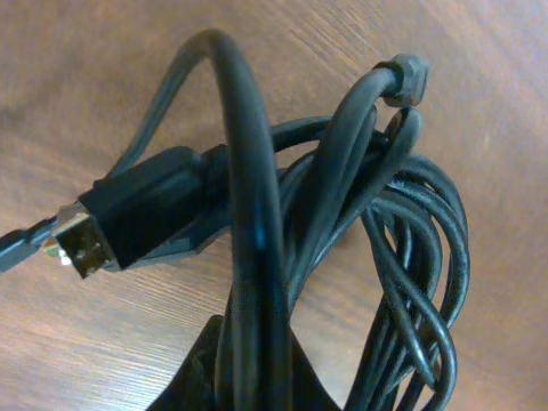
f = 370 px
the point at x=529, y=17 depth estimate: 40 cm
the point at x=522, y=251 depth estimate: 43 cm
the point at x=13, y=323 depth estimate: 19 cm
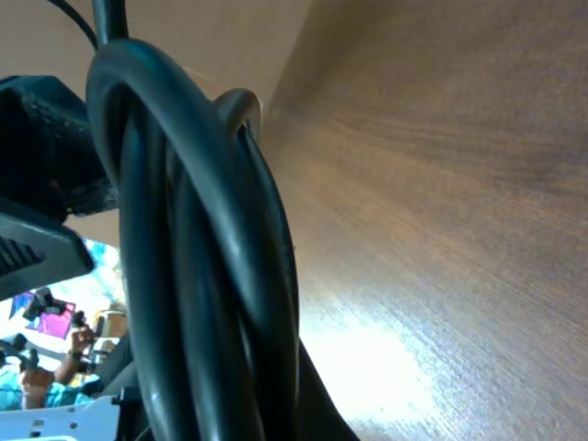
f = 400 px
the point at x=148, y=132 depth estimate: 7 cm
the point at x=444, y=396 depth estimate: 29 cm
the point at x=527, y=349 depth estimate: 25 cm
